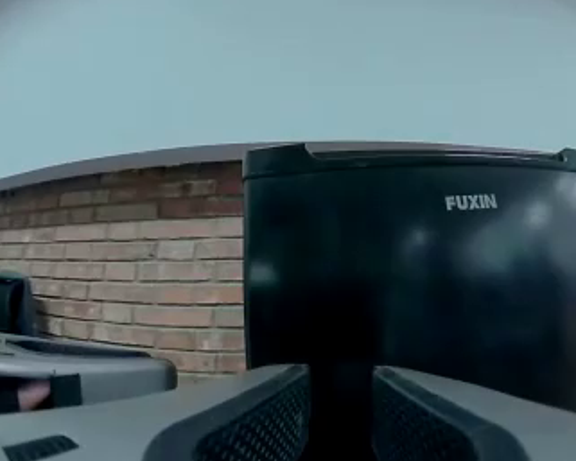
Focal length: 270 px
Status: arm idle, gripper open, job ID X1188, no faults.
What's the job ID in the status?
The job ID is X1188.

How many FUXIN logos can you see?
There is one FUXIN logo.

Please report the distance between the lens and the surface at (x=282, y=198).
10 inches.

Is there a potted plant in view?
No, there's no potted plant in view.

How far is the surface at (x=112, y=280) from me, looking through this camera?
30 inches.

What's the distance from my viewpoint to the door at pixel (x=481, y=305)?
8 inches.

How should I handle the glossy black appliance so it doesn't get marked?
Approach it slowly and use light contact so the gripper doesn't scratch the glossy front.

